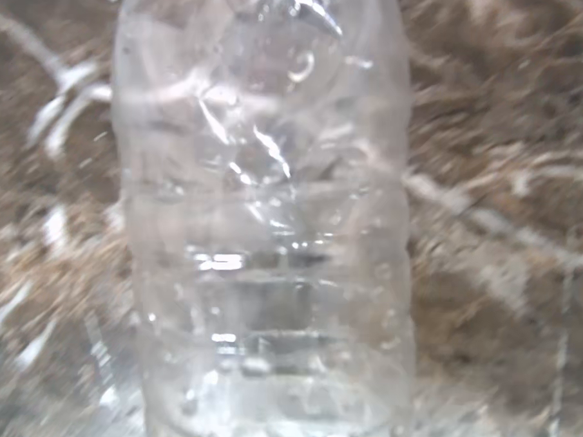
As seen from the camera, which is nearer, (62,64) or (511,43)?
(511,43)

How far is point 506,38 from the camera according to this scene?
0.117m

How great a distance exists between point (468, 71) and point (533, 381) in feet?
0.269

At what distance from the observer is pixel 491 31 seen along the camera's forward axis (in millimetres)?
117

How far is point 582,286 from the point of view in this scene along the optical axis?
0.380 feet

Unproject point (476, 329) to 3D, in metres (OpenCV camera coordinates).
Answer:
(0.052, 0.030, 0.122)

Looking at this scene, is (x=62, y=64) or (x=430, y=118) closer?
(x=430, y=118)

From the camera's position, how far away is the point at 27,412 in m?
0.160

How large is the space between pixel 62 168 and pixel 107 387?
7.3 cm

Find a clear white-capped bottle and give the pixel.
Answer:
(265,223)

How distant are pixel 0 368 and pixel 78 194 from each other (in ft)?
0.238

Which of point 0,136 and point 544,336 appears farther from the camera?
point 0,136

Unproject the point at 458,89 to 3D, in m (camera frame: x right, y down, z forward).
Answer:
(0.046, -0.033, 0.120)

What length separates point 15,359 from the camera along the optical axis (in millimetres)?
159

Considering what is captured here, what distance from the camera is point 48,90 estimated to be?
14.9cm

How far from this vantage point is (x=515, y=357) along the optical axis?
0.395ft

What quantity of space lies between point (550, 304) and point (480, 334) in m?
0.020

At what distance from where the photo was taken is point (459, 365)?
0.124 meters
